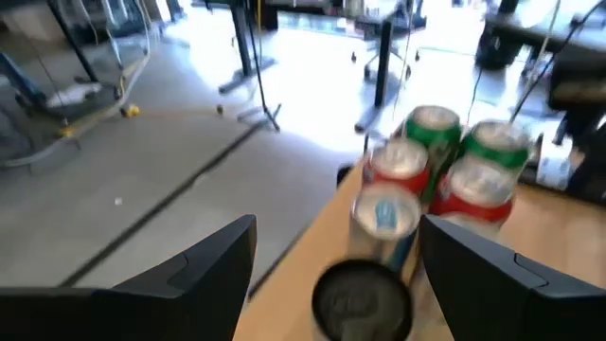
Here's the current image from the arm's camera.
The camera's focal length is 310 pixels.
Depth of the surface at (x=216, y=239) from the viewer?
It's roughly 8.3 centimetres from the lens.
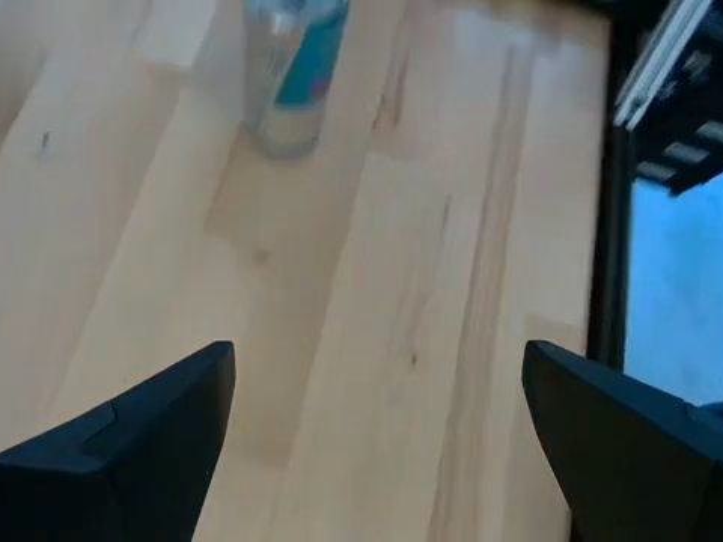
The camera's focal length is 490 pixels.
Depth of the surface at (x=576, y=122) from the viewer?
It's roughly 42.1 centimetres from the lens.
